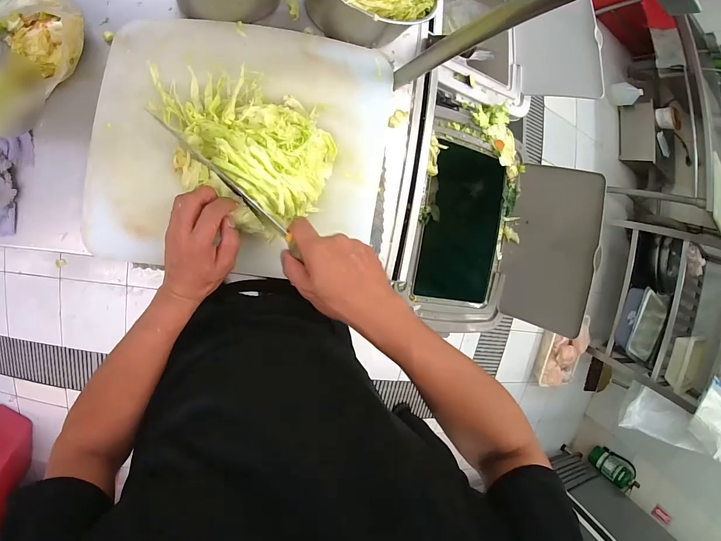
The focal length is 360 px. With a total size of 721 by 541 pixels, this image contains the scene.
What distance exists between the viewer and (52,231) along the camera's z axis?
0.370m

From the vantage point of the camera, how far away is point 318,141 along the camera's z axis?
43.8 centimetres

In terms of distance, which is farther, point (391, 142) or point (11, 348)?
point (11, 348)

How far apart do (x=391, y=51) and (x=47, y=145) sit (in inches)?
20.93

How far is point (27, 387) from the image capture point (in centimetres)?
100.1

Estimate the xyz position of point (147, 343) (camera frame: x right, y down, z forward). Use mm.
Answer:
(-227, 78, 335)

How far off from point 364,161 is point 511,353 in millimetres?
1691

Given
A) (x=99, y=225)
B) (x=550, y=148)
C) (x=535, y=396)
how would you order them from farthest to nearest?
(x=535, y=396) > (x=550, y=148) > (x=99, y=225)

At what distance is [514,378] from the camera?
189.5 centimetres

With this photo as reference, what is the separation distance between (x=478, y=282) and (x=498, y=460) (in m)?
0.620

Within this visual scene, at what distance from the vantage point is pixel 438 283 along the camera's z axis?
3.424 ft

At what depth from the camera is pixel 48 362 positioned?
1051 mm

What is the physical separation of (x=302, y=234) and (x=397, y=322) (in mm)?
134

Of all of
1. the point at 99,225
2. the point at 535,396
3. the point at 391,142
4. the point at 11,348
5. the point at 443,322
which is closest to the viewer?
the point at 99,225

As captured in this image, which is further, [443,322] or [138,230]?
[443,322]

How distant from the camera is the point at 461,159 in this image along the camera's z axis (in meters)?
1.076

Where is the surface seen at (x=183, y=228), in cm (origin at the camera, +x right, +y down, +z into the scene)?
(-18.7, -4.8, 35.3)

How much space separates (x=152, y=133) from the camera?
0.375 metres

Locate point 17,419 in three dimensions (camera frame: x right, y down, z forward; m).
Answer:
(-1.514, 0.666, 0.971)

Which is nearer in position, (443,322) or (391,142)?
(391,142)

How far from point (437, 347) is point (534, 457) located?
161mm

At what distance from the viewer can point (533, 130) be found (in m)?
1.693

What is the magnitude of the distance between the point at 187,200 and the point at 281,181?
0.107 metres
